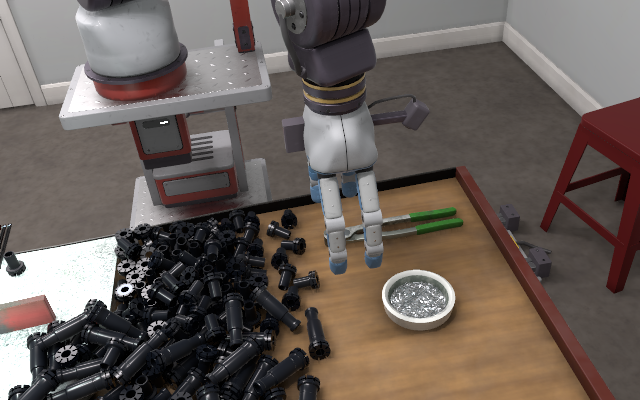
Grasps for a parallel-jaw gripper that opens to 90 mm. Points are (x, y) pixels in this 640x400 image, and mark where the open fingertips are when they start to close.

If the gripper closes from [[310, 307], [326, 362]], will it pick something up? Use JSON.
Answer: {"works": true}

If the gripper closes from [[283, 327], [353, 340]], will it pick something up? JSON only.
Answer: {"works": false, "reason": "blocked"}

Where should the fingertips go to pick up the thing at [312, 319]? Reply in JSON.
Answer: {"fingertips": [[291, 347], [342, 334]]}

